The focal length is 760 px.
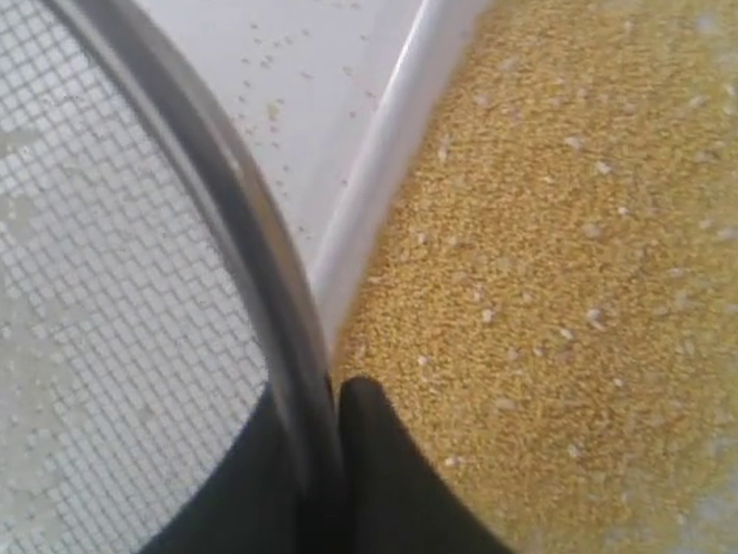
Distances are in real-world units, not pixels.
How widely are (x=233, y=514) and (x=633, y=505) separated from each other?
0.613 ft

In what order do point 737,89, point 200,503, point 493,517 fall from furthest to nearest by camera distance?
point 493,517, point 737,89, point 200,503

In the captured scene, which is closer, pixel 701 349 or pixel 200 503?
pixel 200 503

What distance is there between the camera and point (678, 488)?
236 mm

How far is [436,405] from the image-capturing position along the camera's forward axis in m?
0.239

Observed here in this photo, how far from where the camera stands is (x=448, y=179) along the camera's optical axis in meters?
0.229

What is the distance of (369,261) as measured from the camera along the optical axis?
0.772 ft

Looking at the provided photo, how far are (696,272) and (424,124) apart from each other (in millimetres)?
89

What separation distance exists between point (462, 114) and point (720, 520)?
0.142m

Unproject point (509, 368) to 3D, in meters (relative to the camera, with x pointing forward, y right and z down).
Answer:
(0.234, 0.042, 0.027)

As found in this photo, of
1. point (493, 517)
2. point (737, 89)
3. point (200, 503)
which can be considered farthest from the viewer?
point (493, 517)

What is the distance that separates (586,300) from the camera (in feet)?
0.755

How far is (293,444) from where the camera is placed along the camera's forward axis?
0.096 meters

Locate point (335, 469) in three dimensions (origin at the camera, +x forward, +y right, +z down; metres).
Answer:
(0.093, -0.004, 0.023)

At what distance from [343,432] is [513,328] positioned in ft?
0.456

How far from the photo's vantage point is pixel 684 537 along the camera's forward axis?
0.779 ft

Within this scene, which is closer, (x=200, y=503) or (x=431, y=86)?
(x=200, y=503)

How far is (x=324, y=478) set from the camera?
0.092 meters

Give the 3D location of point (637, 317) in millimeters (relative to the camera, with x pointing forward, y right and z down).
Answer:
(230, 78, 12)

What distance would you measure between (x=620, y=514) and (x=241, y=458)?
177mm

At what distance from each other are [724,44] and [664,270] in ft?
0.214

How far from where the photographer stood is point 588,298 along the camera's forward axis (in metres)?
0.230
